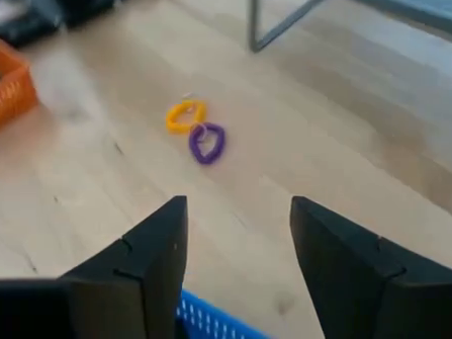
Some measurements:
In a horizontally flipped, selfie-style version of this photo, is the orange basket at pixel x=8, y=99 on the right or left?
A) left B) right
B
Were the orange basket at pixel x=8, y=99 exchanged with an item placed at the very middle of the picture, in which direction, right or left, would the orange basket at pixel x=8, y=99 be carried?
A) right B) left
A
